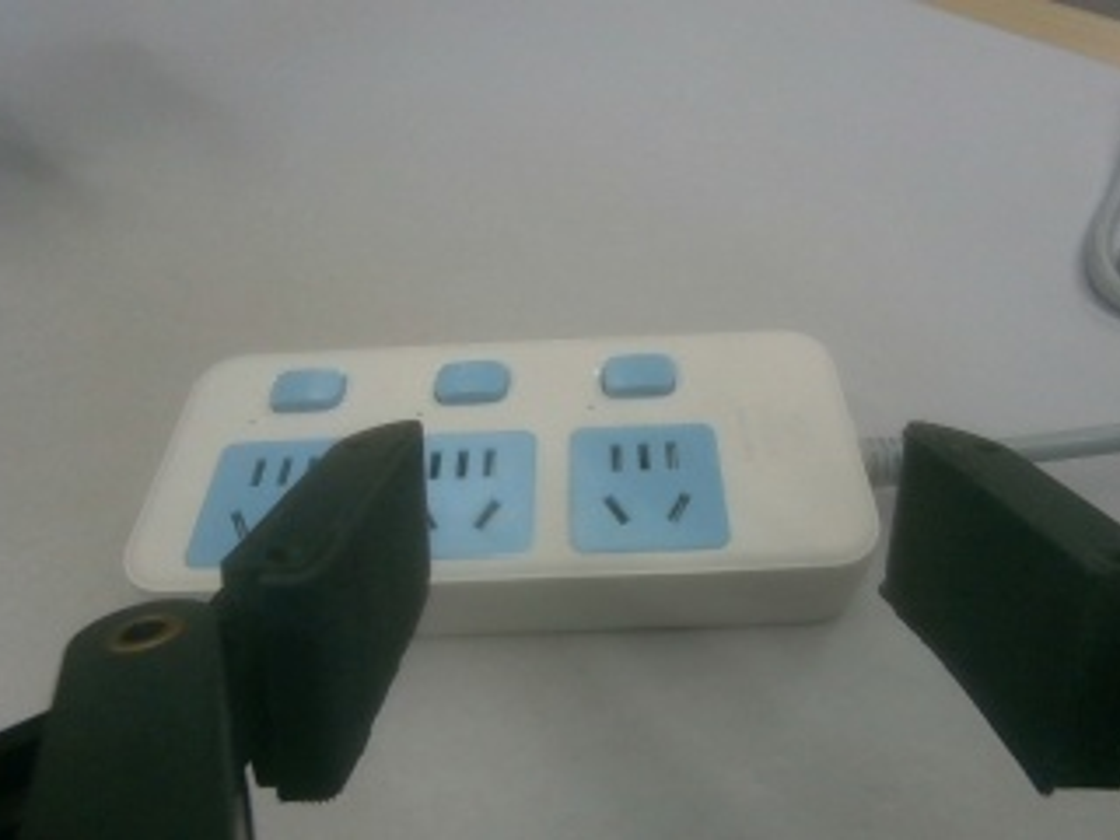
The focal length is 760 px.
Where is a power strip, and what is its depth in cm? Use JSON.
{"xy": [649, 495], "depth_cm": 17.0}
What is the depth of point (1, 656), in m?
0.18
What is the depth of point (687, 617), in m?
0.17
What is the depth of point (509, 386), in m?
0.19
